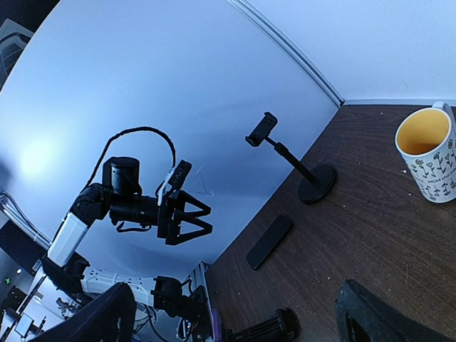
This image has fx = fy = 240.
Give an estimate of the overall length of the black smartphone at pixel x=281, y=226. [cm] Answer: Estimated 14.9 cm.
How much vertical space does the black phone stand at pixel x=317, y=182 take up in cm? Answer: Its top is 21.2 cm up.
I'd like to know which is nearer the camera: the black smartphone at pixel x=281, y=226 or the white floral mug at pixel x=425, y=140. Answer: The white floral mug is closer.
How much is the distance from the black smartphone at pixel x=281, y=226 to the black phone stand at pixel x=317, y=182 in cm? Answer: I get 13.8 cm.
